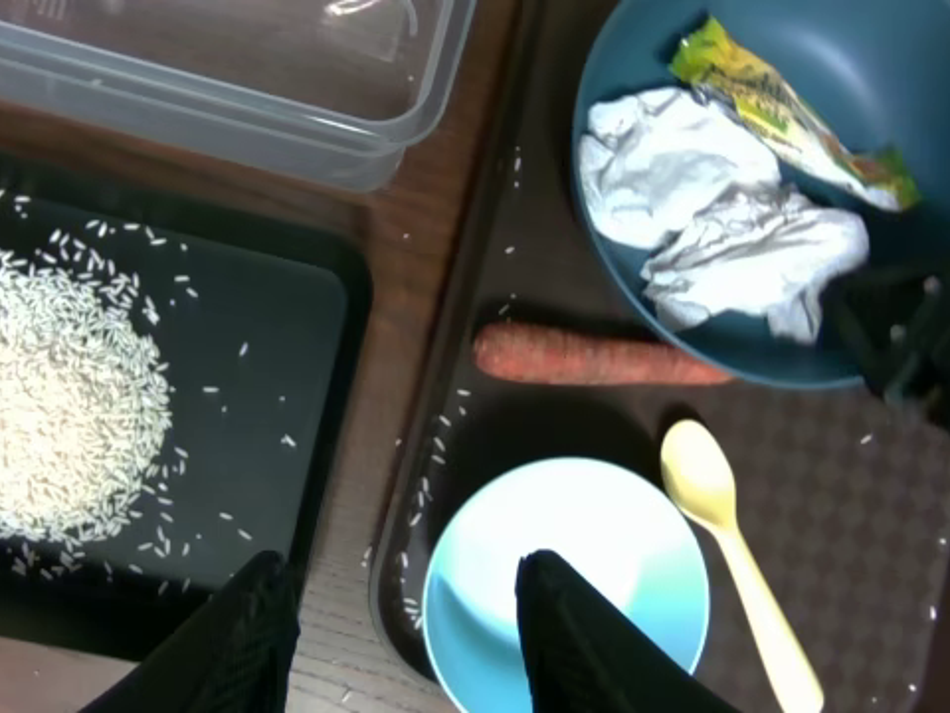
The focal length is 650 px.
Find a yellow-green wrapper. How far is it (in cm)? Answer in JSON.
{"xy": [715, 66], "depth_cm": 29.5}
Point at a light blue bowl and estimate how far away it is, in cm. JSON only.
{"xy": [569, 506], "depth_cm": 29.1}
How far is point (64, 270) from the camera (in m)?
0.292
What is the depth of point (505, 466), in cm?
30.6
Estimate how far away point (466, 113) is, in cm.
31.3
